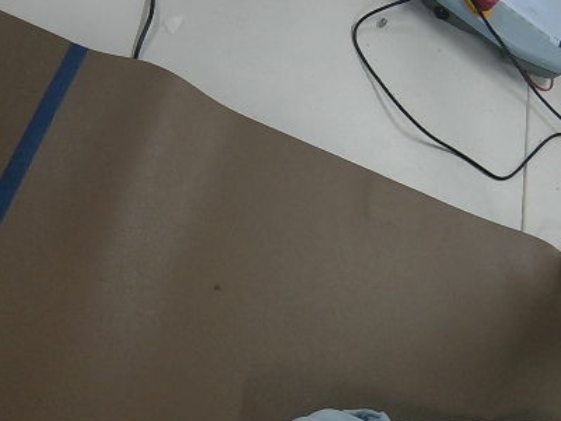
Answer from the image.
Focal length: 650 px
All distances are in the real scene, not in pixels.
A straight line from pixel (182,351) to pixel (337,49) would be 37.0 cm long.
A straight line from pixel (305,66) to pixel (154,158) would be 25.5 cm long.
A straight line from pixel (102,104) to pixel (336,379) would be 20.7 cm long.
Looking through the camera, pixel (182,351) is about 34.1 cm away.
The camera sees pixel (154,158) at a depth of 37.9 cm.
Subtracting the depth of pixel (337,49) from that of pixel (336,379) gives -24.8 cm.
